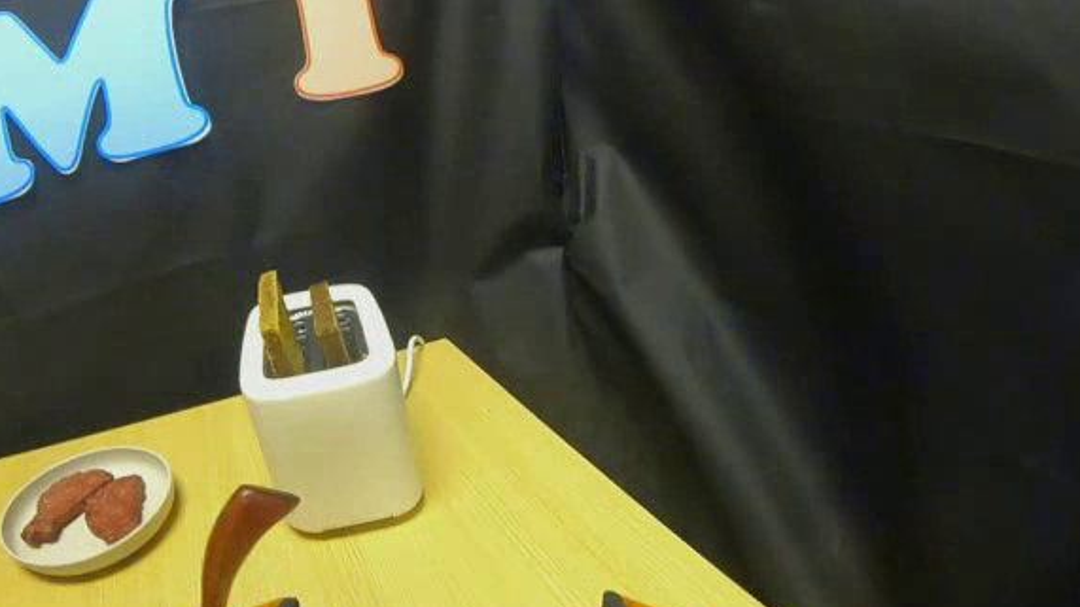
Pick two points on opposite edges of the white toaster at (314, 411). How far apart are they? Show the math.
Physical span: about 11.6 cm
Edge pixels: (252, 425), (404, 392)
Span in pixels = sqrt((404 - 252)^2 + (425 - 392)^2) = 156 px
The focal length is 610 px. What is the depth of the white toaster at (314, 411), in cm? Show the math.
Depth = focal length * physical span / span in pixels = 610 * 11.6 / 156 = 45.4 cm
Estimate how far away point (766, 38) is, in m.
0.56
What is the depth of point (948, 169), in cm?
42.6
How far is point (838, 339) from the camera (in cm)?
62.2
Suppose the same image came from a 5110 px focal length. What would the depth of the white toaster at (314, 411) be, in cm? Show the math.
Depth = focal length * physical span / span in pixels = 5110 * 11.6 / 156 = 380.0 cm
